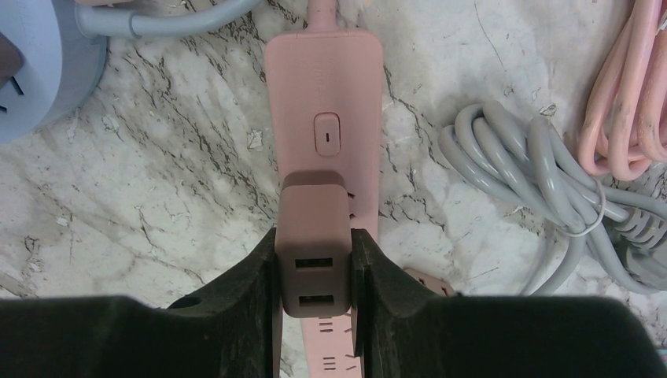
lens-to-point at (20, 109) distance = 126 mm.
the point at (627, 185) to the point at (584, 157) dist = 54 mm.
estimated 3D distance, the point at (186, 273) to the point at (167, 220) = 42 mm.
